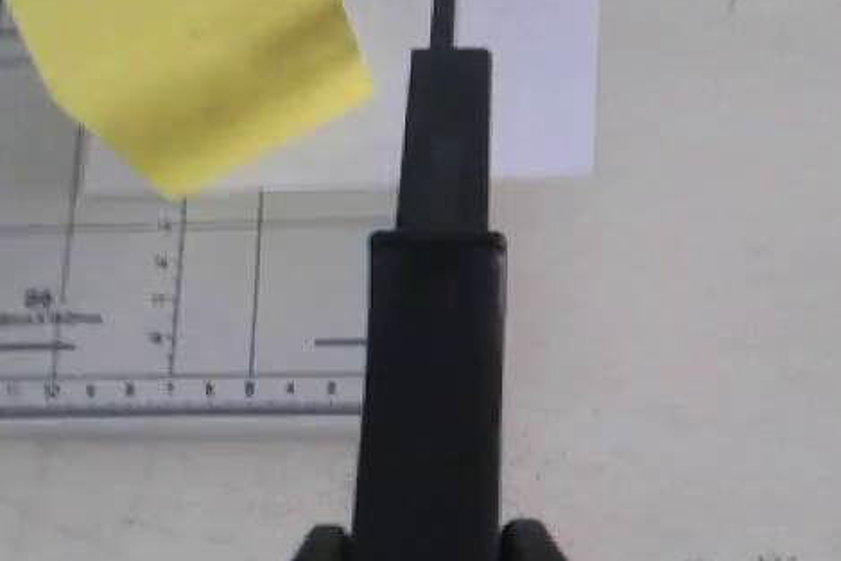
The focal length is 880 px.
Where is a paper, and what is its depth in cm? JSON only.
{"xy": [198, 67], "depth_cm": 18.3}
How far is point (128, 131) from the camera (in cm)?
19.3
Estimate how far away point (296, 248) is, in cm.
22.2
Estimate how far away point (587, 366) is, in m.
0.243
